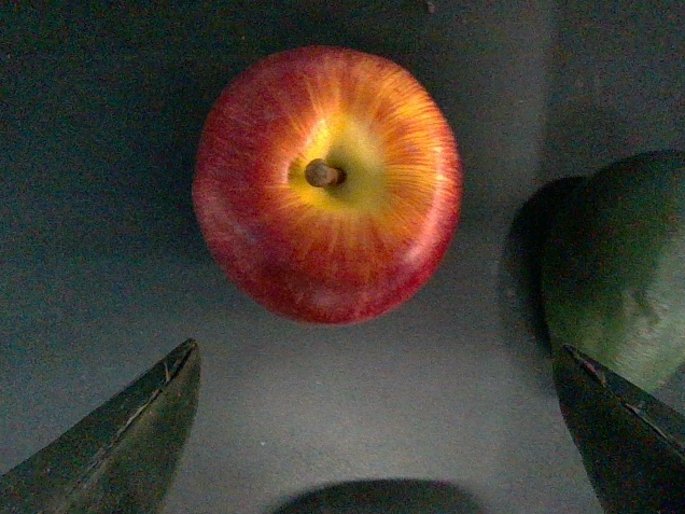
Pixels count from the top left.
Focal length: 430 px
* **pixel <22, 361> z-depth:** 0.159 metres
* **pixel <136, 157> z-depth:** 0.161 metres
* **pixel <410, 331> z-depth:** 0.178 metres
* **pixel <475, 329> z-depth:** 0.181 metres
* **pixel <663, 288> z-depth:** 0.130 metres
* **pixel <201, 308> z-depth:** 0.166 metres
